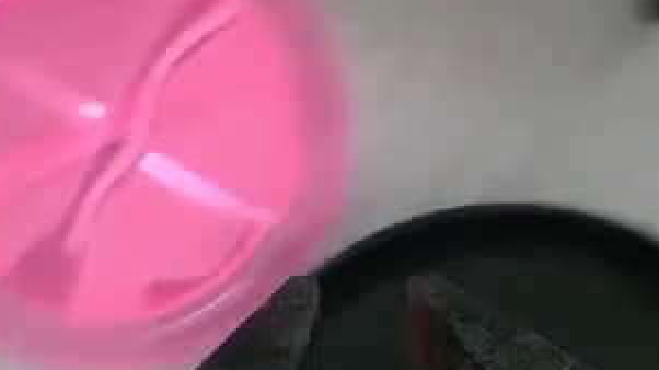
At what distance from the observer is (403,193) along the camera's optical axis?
25.1 centimetres

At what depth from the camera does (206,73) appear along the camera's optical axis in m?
0.247

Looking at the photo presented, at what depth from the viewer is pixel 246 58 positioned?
9.81 inches

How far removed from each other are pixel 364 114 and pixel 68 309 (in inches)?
4.79

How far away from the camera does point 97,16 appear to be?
0.245 metres

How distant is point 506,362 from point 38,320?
0.199 m

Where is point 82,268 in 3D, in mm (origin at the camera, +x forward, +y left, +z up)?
(237, 84, -28)

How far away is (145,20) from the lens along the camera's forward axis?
24.7cm

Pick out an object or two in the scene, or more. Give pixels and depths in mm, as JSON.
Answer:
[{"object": "pink plate", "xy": [103, 139], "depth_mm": 241}]

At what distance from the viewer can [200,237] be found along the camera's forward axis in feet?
0.794

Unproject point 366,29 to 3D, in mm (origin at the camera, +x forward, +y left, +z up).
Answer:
(255, -13, 56)

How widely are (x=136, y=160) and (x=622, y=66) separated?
0.584ft

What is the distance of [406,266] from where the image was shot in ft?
0.796

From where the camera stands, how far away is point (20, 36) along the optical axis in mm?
242

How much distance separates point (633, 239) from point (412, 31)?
10.6 centimetres
